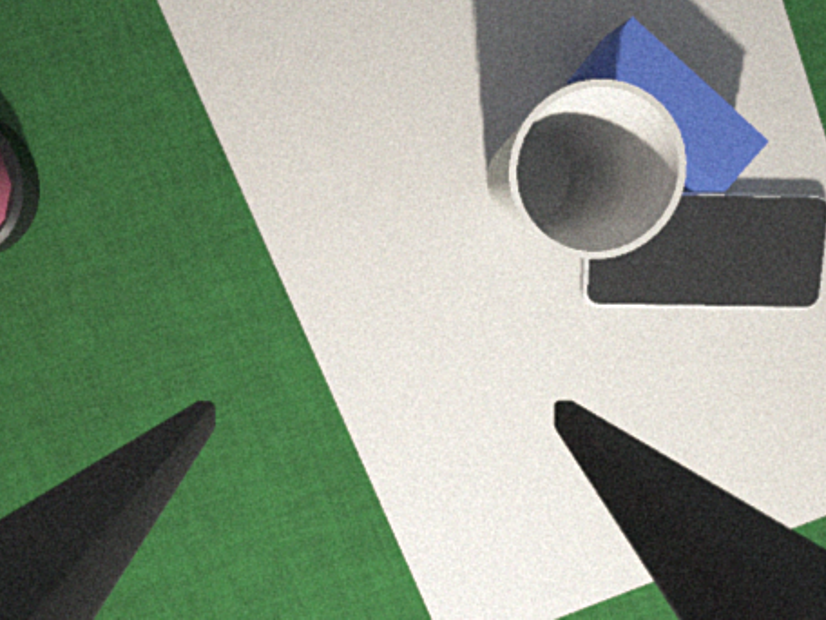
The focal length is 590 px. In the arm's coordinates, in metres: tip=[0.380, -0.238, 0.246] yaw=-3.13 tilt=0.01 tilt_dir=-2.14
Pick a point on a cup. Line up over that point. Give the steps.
Cup: pixel (591, 169)
Spot straight below the gripper: (380, 284)
Gap right in the image ≈ 0.115 m
Gap up in the image ≈ 0.068 m
Image right, in the arm's axes = (cos(yaw), sin(yaw)) = (cos(-3.13), sin(-3.13)) = (-1.000, -0.012)
Image up, in the arm's axes = (-sin(yaw), cos(yaw)) = (0.012, -1.000)
Move = gap right · image right + gap up · image up = 0.115 · (-1.000, -0.012) + 0.068 · (0.012, -1.000) = (-0.114, -0.069) m
Target = tip + move = (0.380, -0.238) + (-0.114, -0.069) = (0.266, -0.307) m
Length of the move = √((-0.114)² + (-0.069)²) = 0.133 m
Lined up before the move (within 0.02 m)? 0.133 ≥ 0.02, so no
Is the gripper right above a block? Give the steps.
Block: pixel (685, 98)
Spot straight below the gripper: (380, 284)
Gap right in the image ≈ 0.161 m
Gap up in the image ≈ 0.104 m
Image right, in the arm's axes = (cos(yaw), sin(yaw)) = (cos(-3.13), sin(-3.13)) = (-1.000, -0.012)
Image up, in the arm's axes = (-sin(yaw), cos(yaw)) = (0.012, -1.000)
Move = gap right · image right + gap up · image up = 0.161 · (-1.000, -0.012) + 0.104 · (0.012, -1.000) = (-0.160, -0.106) m
Target = tip + move = (0.380, -0.238) + (-0.160, -0.106) = (0.220, -0.344) m
Length of the move = √((-0.160)² + (-0.106)²) = 0.192 m
Lined up (within 0.02 m)? 0.192 ≥ 0.02, so no
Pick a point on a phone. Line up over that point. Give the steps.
Phone: pixel (721, 256)
Spot straight below the gripper: (380, 284)
Gap right in the image ≈ 0.204 m
Gap up in the image ≈ 0.017 m
Image right, in the arm's axes = (cos(yaw), sin(yaw)) = (cos(-3.13), sin(-3.13)) = (-1.000, -0.012)
Image up, in the arm's axes = (-sin(yaw), cos(yaw)) = (0.012, -1.000)
Move = gap right · image right + gap up · image up = 0.204 · (-1.000, -0.012) + 0.017 · (0.012, -1.000) = (-0.204, -0.019) m
Target = tip + move = (0.380, -0.238) + (-0.204, -0.019) = (0.176, -0.257) m
Length of the move = √((-0.204)² + (-0.019)²) = 0.205 m
Lined up before the move (within 0.02 m)? 0.205 ≥ 0.02, so no
